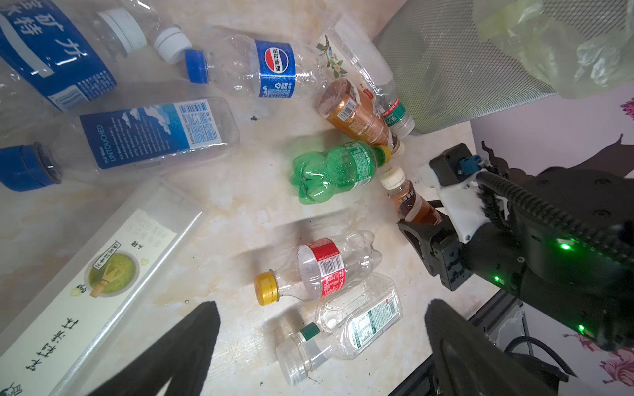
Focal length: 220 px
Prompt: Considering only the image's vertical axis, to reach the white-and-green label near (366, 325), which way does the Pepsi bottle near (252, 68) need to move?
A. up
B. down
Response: B

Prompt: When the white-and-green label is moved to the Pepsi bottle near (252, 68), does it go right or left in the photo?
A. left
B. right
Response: A

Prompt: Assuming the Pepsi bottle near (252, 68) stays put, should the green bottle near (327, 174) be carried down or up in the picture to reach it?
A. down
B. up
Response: B

